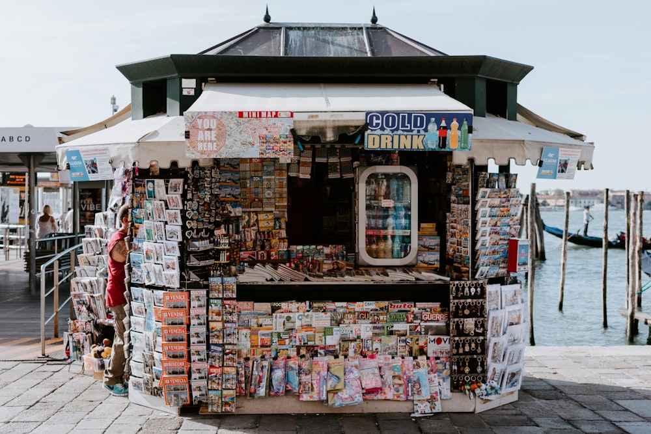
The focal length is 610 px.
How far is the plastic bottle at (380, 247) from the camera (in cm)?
632.0
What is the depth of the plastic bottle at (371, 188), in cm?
626.2
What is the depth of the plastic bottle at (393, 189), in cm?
627.7
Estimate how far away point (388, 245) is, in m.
6.32
